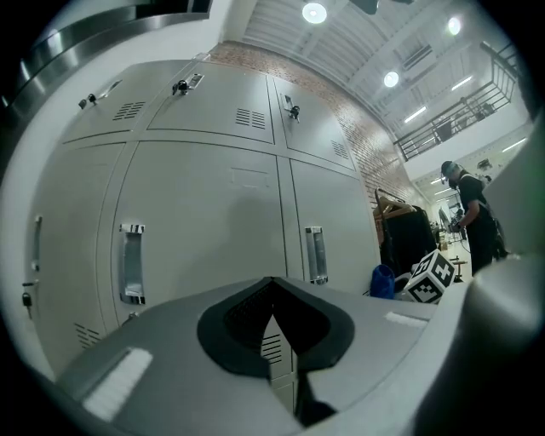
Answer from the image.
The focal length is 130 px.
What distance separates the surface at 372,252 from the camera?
11.7 inches.

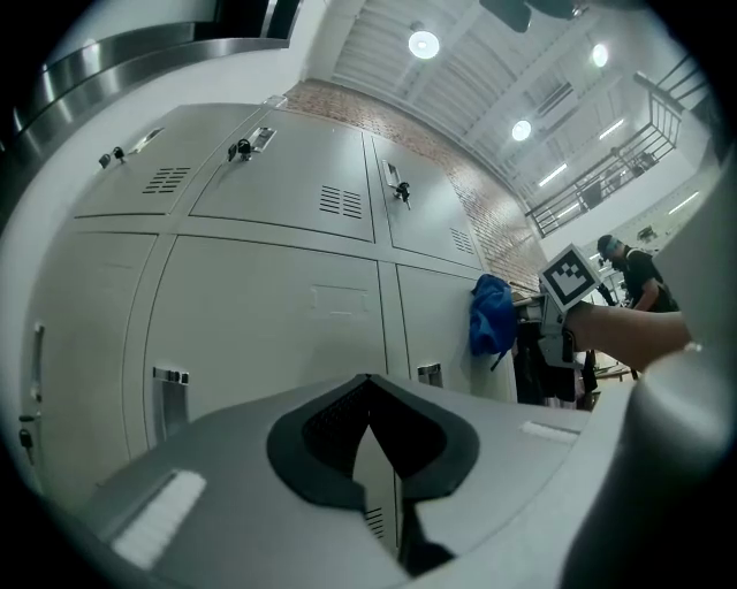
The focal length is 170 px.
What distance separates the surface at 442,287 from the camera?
11.1 inches.

